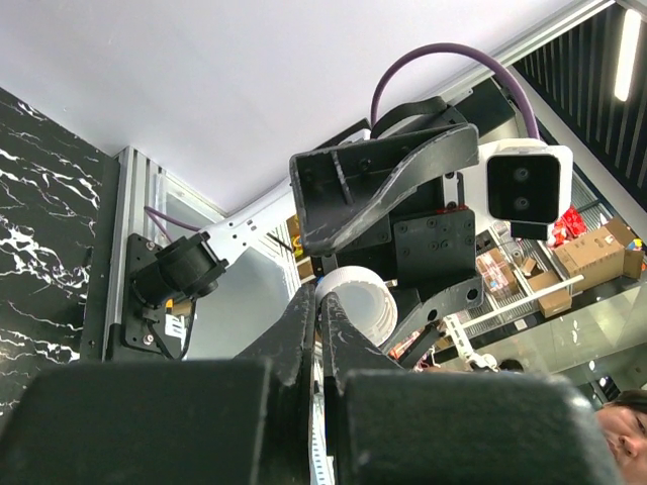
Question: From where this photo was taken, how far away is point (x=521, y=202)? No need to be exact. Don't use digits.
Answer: twenty-four centimetres

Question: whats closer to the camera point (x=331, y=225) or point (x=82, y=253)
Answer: point (x=331, y=225)

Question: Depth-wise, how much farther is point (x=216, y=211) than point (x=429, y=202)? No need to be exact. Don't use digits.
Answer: seventy centimetres

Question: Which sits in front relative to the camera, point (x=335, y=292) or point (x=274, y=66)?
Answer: point (x=335, y=292)

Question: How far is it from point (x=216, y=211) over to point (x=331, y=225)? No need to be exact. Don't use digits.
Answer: eighty-two centimetres

